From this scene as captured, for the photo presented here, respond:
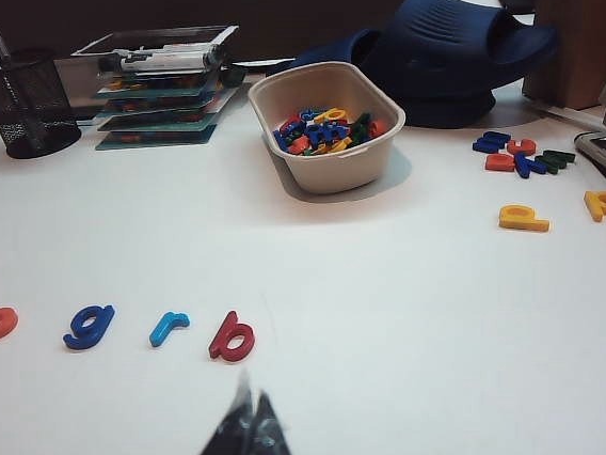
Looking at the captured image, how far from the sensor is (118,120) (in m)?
0.558

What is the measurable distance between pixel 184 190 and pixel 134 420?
0.235 m

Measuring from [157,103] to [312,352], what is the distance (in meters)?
0.387

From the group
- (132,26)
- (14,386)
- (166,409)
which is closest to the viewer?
(166,409)

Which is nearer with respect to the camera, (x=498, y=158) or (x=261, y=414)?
(x=261, y=414)

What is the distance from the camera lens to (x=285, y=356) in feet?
0.909

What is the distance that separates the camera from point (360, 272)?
1.077 ft

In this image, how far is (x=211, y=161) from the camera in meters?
0.489

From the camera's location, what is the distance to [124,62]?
56.4 centimetres

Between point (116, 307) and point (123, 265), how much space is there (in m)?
0.045

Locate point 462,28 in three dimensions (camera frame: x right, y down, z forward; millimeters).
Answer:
(149, -186, 452)

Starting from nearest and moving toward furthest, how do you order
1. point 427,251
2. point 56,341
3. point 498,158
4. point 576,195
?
point 56,341, point 427,251, point 576,195, point 498,158

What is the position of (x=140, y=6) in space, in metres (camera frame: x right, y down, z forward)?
(-0.220, -0.297, 0.649)

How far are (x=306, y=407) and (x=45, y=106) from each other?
1.517ft

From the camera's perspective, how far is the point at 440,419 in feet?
0.775

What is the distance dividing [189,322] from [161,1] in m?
0.509

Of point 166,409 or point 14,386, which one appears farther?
point 14,386

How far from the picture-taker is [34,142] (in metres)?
0.537

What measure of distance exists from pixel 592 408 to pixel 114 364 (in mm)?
251

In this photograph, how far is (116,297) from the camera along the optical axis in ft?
1.092

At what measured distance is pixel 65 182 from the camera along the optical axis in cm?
48.5

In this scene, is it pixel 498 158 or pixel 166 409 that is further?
pixel 498 158

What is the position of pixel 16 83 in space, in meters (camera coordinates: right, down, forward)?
(-0.301, -0.151, 0.505)
